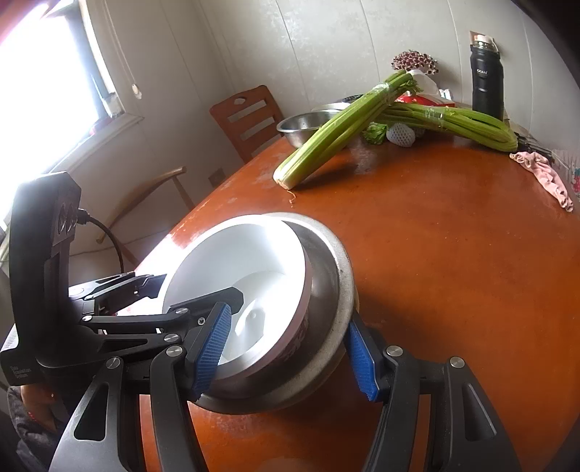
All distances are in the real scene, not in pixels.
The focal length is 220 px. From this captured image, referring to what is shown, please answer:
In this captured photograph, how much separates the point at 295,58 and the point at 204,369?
1.25m

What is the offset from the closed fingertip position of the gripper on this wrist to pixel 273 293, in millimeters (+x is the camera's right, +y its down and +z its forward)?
(-10, -7, 18)

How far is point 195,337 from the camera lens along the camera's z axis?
0.284 ft

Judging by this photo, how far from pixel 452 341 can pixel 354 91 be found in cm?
109.7

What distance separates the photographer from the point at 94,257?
68.4 cm

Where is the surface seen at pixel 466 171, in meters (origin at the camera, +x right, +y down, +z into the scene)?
(0.319, -0.136, 0.281)

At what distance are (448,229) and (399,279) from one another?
10.1cm

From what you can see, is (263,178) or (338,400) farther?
(263,178)

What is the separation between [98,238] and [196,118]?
0.78 metres

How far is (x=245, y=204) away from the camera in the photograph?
0.37 meters

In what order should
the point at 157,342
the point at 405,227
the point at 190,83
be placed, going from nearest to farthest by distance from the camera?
the point at 157,342 < the point at 405,227 < the point at 190,83

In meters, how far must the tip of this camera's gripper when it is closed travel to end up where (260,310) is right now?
0.03

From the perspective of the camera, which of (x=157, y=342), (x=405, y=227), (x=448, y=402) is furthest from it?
(x=405, y=227)

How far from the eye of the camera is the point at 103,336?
2.95 inches

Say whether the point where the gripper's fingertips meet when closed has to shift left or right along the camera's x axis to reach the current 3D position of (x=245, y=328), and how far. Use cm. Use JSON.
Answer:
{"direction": "left", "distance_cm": 2.8}

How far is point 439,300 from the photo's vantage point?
0.17m

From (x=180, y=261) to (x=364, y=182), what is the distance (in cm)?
29.0

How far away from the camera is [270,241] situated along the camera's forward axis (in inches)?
5.74

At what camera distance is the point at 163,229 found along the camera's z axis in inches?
38.14

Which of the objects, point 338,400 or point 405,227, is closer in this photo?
point 338,400

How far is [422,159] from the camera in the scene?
0.34 meters

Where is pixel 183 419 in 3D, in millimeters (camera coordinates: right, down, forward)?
(-29, 48, 44)

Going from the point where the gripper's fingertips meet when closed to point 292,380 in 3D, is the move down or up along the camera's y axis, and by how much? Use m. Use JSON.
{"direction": "down", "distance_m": 0.025}

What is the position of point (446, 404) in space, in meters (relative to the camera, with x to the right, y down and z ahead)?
(0.054, 0.052, 0.046)

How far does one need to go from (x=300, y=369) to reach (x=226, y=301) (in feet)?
0.22

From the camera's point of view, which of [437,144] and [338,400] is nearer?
[338,400]

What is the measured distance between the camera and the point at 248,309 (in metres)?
0.15
